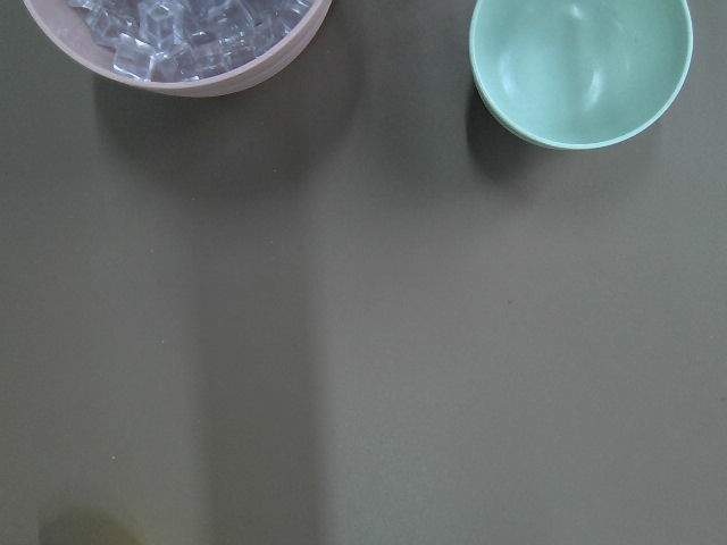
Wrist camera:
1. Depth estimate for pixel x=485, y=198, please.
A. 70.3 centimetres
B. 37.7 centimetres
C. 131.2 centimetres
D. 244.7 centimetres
B. 37.7 centimetres
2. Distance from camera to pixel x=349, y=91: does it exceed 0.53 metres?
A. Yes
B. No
B. No
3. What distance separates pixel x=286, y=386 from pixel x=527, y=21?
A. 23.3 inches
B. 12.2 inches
B. 12.2 inches
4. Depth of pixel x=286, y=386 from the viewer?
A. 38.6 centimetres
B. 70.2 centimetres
A. 38.6 centimetres
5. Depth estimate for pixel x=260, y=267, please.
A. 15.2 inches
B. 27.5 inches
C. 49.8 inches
A. 15.2 inches
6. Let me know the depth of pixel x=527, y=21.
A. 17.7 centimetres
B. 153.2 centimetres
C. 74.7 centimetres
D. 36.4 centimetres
D. 36.4 centimetres
